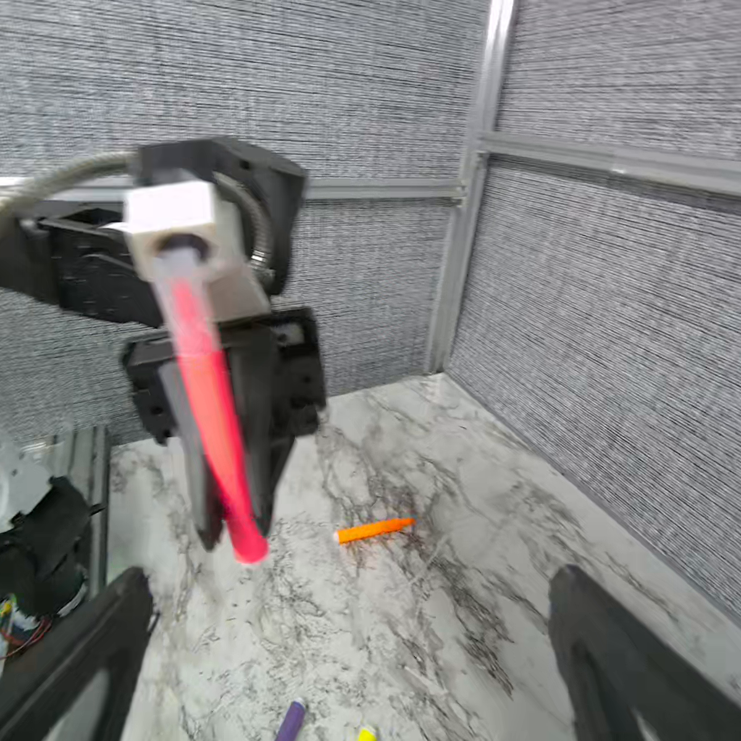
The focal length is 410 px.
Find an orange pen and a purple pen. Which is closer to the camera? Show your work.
Orange pen: pixel (388, 526), depth ≈ 59.4 cm
Purple pen: pixel (293, 719), depth ≈ 39.7 cm
Comparison: 39.7 < 59.4
Closer: purple pen
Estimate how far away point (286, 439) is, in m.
0.217
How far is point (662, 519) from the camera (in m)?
0.629
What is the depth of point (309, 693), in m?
0.427
